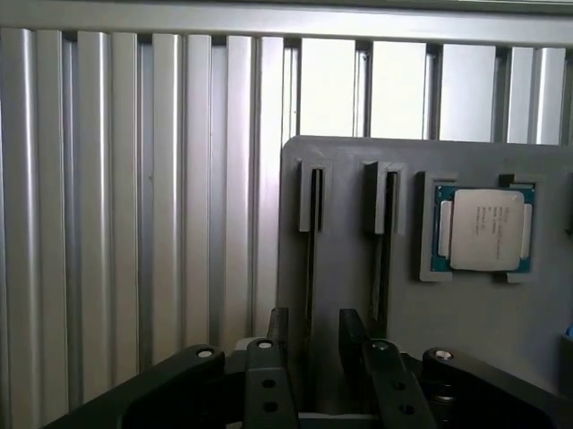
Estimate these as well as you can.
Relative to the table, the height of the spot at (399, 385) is 11.5cm.
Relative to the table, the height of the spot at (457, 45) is 0.0cm.
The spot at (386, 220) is 2.6cm above the table.
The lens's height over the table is 19.7cm.
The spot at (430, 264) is 1.7cm above the table.
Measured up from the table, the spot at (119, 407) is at 12.3cm.
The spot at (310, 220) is 2.7cm above the table.
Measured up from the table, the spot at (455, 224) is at 2.1cm.
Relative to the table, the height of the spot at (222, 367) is 9.9cm.
